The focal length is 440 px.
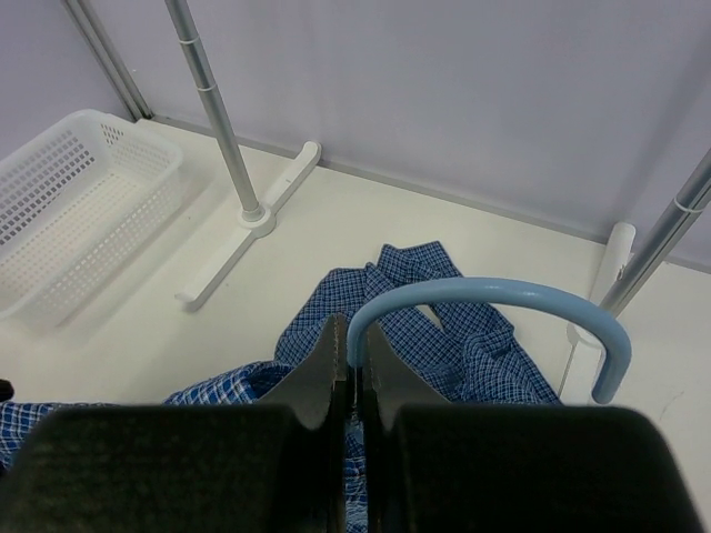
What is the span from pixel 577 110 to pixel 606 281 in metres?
0.228

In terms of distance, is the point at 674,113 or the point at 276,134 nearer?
the point at 674,113

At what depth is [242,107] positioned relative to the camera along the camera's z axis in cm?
77.6

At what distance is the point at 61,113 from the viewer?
0.775 metres

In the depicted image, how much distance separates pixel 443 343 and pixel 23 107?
77.8 centimetres

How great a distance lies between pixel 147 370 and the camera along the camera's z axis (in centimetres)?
57.6

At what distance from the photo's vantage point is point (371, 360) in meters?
0.103

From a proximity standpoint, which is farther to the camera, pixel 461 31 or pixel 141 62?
pixel 141 62

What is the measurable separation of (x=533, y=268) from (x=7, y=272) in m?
0.813

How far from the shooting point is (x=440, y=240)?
0.665 meters

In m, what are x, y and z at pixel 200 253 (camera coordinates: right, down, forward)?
(-0.250, -0.028, 0.680)

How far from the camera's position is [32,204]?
722 mm

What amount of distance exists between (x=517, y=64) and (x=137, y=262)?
1.991ft

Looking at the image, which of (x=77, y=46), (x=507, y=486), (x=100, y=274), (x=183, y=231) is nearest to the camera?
(x=507, y=486)

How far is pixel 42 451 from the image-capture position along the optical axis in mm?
31

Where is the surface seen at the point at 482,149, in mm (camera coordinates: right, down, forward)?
(178, -177, 631)

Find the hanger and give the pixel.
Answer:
[489,298]

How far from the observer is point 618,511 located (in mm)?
28
